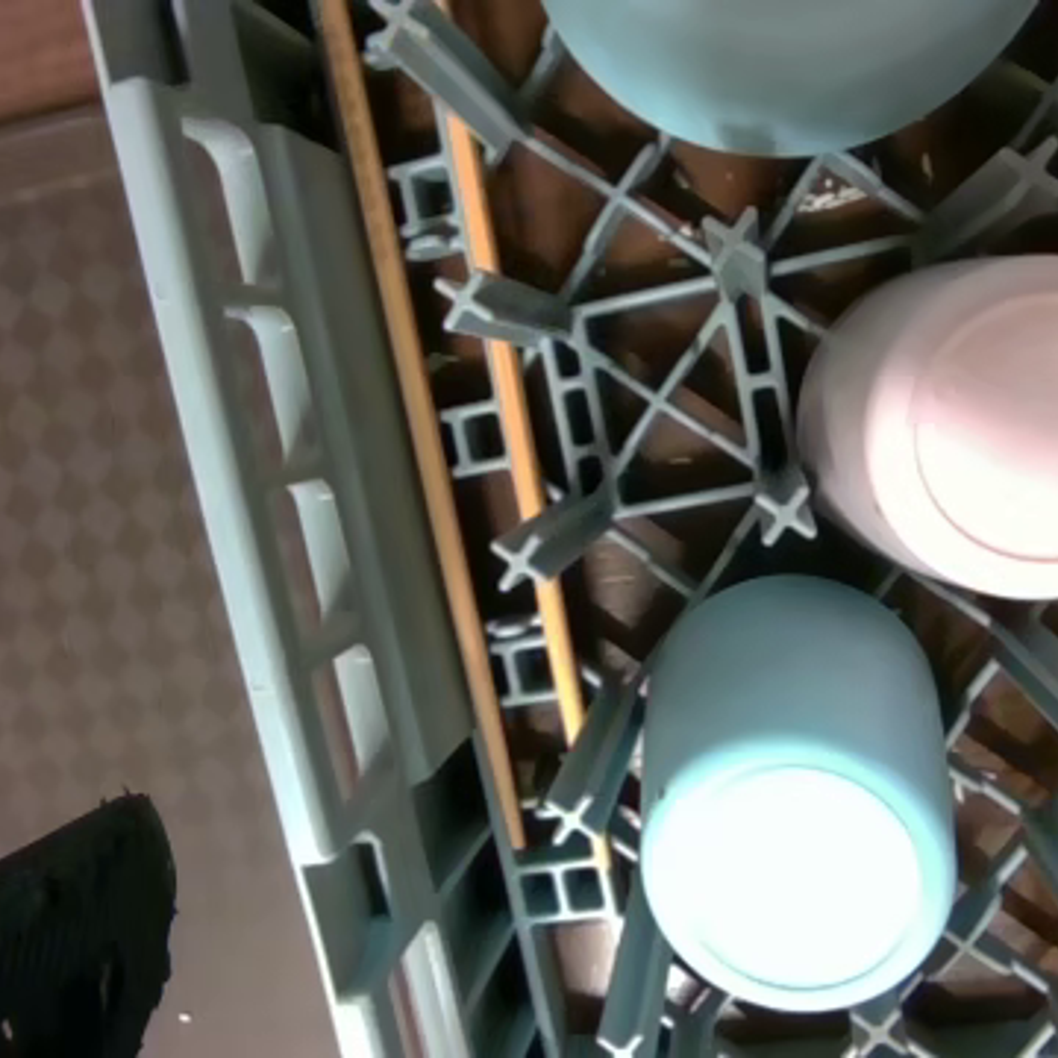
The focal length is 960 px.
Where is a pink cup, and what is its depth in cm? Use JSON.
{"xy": [1012, 412], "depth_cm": 15.5}
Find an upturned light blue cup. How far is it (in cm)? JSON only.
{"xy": [792, 824], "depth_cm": 16.9}
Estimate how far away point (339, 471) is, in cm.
22.5
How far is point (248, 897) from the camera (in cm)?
31.1
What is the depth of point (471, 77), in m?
0.206
